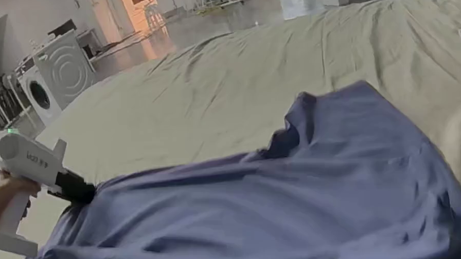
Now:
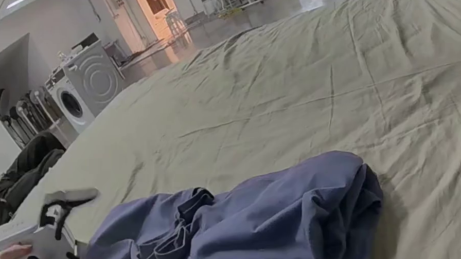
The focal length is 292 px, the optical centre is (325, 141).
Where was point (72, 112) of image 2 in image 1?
[40, 103]
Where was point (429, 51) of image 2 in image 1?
[406, 86]
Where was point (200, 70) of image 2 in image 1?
[162, 78]
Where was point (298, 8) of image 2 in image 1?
[278, 12]
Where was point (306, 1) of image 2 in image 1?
[288, 5]
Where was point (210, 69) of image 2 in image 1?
[171, 79]
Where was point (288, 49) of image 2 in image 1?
[253, 66]
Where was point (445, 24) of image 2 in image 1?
[427, 54]
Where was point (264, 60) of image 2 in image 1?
[226, 76]
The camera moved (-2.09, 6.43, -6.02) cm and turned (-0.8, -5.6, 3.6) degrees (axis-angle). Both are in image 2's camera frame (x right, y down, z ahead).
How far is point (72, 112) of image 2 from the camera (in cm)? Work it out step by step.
Match in image 1: (40, 103)
Lens distortion: too large to triangulate
Estimated depth: about 228.2 cm
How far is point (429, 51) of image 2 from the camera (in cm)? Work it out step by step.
Match in image 1: (406, 86)
Lens distortion: too large to triangulate
Estimated depth: about 52.5 cm
